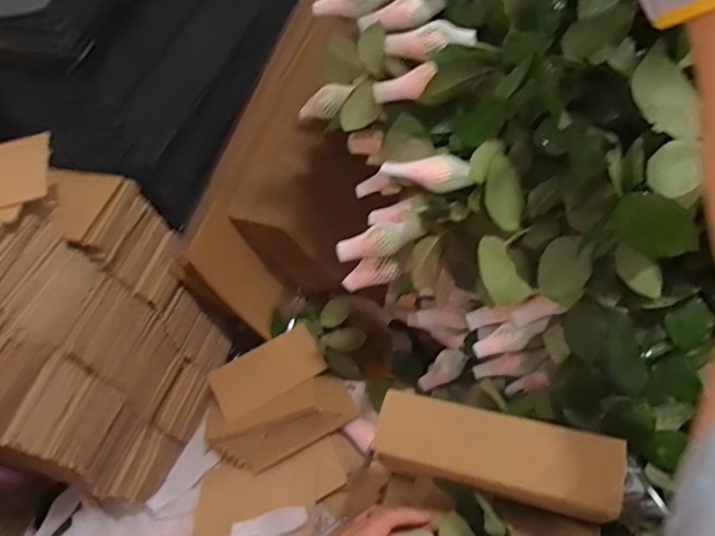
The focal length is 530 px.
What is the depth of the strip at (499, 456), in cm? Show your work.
Opposite edges: (376, 428), (624, 485)
True size ~ 21.5 cm
Apparent size = sqrt((624 - 376)**2 + (485 - 428)**2) = 254 px
Distance = focal length * true size / apparent size = 530 * 21.5 / 254 = 44.9 cm
